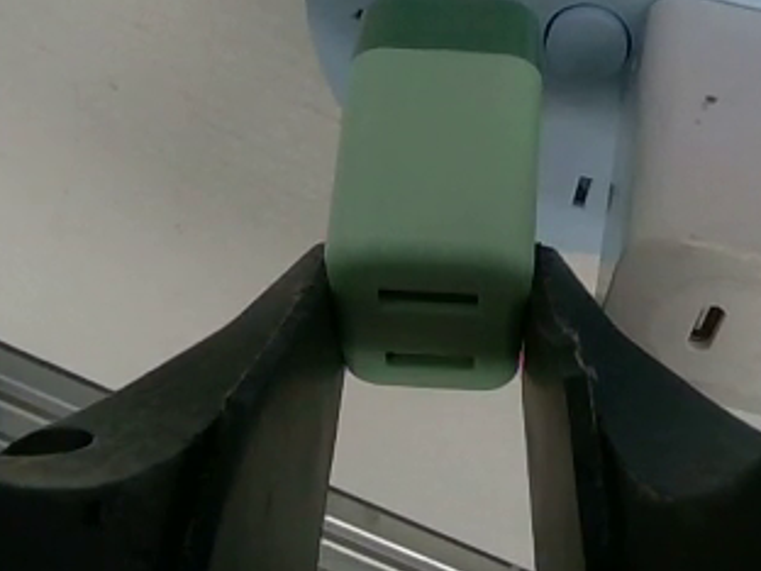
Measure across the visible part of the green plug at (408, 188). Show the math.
True size ≈ 2.5 cm
Opposite edges: (335, 183), (535, 197)
Size in pixels = √((535 - 335)² + (197 - 183)²) = 200 px
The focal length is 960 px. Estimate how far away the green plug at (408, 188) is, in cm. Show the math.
Depth = focal length · true size / size in pixels = 960 · 2.5 / 200 = 12.0 cm
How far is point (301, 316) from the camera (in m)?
0.112
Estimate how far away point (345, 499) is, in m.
0.089
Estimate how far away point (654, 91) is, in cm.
13.3
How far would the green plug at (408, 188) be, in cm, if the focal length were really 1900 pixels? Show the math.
Depth = focal length · true size / size in pixels = 1900 · 2.5 / 200 = 23.8 cm
